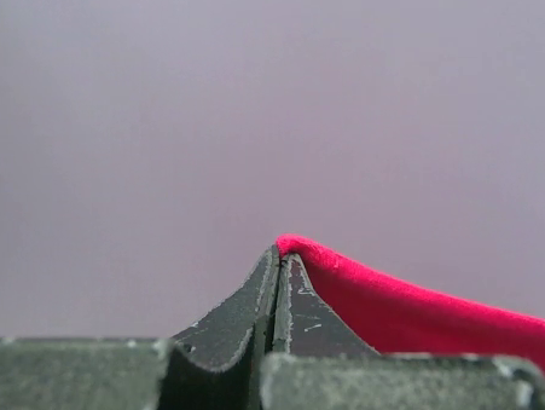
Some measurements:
What distance separates the spot at (434, 398) from the camera in inches? Just the number. -> 1.2
If you measured from the camera, would the spot at (347, 305) or the spot at (106, 358) be closer? -> spot at (106, 358)
How far is the spot at (260, 12) to the spot at (347, 305) in inches? Just the number. -> 25.0
When you look at this picture and think about how far things are from the camera, which would you say is nearer, the spot at (434, 117) or the spot at (260, 12)? -> spot at (260, 12)
